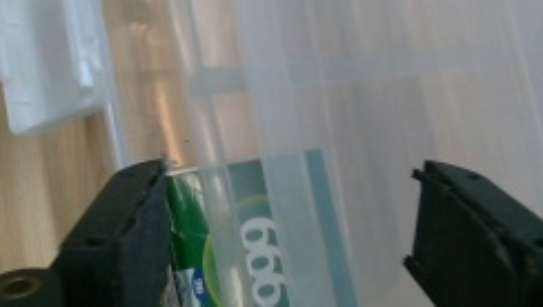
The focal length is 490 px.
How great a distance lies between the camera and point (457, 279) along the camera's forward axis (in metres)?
0.09

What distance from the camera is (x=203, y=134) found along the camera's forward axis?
0.673ft

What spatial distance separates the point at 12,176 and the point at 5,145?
0.64 inches

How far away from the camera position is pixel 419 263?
0.11 metres

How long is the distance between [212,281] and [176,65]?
0.10 metres

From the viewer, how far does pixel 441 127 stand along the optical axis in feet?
0.75

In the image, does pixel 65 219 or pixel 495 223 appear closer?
pixel 495 223

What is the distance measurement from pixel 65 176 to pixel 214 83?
0.10 meters

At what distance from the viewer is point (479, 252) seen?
8.3 cm

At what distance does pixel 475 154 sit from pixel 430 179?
5.78 inches

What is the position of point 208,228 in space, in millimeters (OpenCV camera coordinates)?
(-25, 30, 190)

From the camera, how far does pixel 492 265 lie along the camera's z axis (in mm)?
79

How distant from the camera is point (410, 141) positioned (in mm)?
222

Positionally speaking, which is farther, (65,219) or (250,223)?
(65,219)

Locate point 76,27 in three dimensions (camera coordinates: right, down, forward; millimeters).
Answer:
(-68, -44, 168)

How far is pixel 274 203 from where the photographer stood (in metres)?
0.19

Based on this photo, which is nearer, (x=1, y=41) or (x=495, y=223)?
(x=495, y=223)

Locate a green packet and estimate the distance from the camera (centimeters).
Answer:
(210,274), 18.6 centimeters
